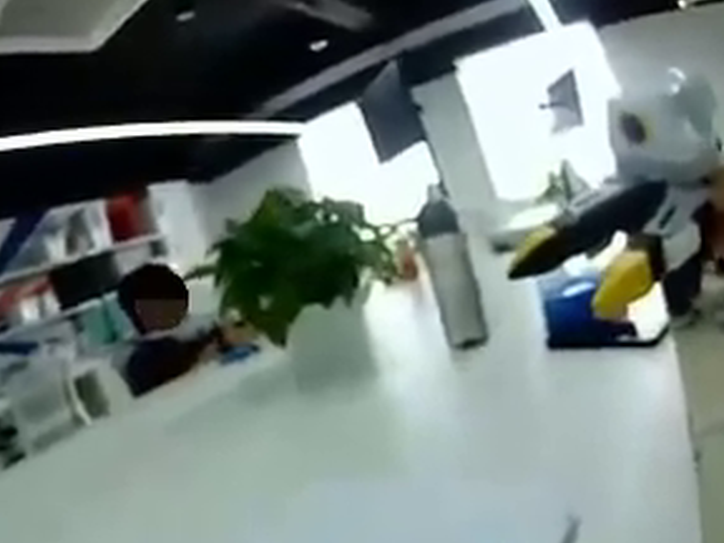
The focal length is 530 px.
Tell me the distance from the viewpoint to the surface at [478, 36]. In m, please. Reply in plain English. Answer: The camera is 5.20 m from the surface at [478, 36].
For the surface at [443, 516] and the surface at [177, 11], whose distance to the camera is larger? Reply in plain English. Answer: Looks like the surface at [177, 11].
How far apart, point to point, are the surface at [197, 184] and the surface at [177, 11]? In m, please. Reply in plain English. Answer: Close to 4.05 m.
Taking depth into account, what's the distance between the surface at [443, 516] and the surface at [350, 71]? In m, please. Reply in plain English. Answer: About 5.66 m apart.
Tell me the distance from the viewpoint to the surface at [197, 184]. In m, please. Reply in plain English. Answer: The surface at [197, 184] sits about 6.80 m away.
How far into the scene is the surface at [554, 101], counting from the camera? In m, please. Reply in plain English. Answer: Close to 3.17 m.
How far is the surface at [350, 71] from where the picture was taken? In m, please. Reply in plain English. Answer: 5.50 m or so.
